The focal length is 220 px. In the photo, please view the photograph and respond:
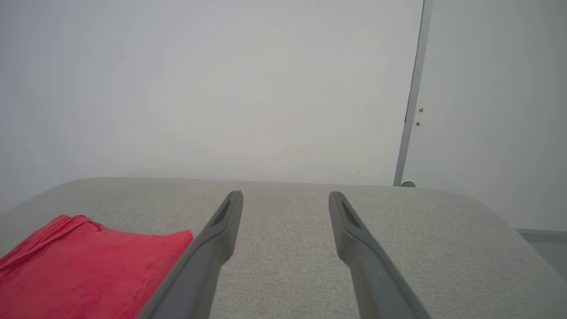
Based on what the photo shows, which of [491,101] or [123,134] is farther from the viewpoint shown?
[123,134]

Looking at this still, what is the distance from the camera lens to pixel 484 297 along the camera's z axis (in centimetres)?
22.7

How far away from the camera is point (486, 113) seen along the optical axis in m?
0.550

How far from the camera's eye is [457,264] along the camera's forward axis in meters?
0.268

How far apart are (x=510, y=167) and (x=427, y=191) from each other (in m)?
0.386

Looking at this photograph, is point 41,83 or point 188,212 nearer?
point 188,212

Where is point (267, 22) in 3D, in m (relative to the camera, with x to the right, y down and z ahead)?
(-0.033, -0.322, 0.511)

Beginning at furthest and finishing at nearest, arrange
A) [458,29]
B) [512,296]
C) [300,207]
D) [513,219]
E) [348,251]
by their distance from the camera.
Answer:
[513,219] > [458,29] > [300,207] > [512,296] > [348,251]

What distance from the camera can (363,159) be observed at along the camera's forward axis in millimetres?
613

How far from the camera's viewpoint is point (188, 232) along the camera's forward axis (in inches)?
12.76

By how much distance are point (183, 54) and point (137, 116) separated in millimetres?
263

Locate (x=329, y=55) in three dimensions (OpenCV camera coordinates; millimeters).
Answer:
(114, -249, 522)

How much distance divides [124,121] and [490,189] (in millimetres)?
1145

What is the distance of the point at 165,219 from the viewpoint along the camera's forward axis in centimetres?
37.9

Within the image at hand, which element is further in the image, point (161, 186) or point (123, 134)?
point (123, 134)

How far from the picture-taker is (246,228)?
1.115ft

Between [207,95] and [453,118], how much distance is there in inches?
26.50

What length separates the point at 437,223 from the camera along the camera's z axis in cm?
34.0

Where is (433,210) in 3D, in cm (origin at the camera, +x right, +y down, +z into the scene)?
(25.9, 8.7, 37.0)

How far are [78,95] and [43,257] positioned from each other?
0.653m

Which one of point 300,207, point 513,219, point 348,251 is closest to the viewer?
point 348,251

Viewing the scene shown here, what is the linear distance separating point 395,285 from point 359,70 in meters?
0.549

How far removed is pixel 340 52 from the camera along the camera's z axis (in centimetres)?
51.6
